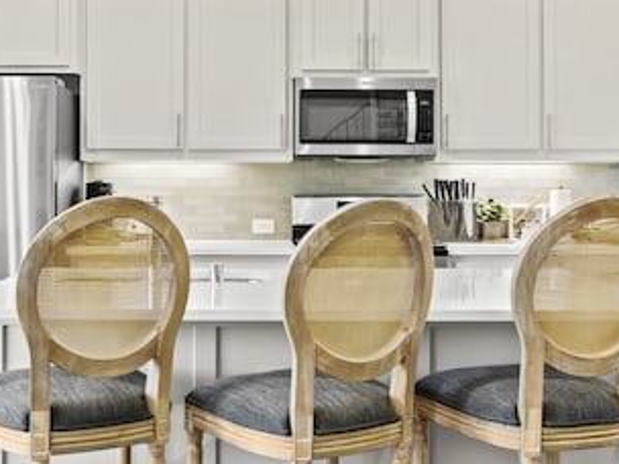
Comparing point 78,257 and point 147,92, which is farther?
point 147,92

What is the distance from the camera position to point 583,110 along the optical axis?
4.88 meters

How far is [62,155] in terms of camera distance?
14.7ft

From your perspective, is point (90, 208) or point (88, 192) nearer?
point (90, 208)

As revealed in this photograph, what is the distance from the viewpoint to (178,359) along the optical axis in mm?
2455

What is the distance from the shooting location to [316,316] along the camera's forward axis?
195 centimetres

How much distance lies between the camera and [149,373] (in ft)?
6.83

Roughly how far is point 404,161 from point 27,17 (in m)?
2.15

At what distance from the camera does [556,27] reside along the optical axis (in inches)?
192

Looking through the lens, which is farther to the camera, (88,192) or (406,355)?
(88,192)

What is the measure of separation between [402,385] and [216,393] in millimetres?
431

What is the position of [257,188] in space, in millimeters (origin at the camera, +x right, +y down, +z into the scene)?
(-290, -245, 5113)

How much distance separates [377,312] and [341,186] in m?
3.15

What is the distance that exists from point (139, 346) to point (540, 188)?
3630 millimetres

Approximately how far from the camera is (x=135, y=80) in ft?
15.6

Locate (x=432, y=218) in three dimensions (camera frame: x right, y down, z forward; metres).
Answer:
(0.67, -0.07, 5.04)

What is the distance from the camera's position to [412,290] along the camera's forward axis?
2.04m

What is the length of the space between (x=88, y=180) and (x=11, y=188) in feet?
2.66

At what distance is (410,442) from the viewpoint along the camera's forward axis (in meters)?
2.13

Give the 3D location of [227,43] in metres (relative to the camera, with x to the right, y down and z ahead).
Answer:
(-0.43, -0.98, 4.76)

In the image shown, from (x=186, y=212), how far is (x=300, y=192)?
0.64m
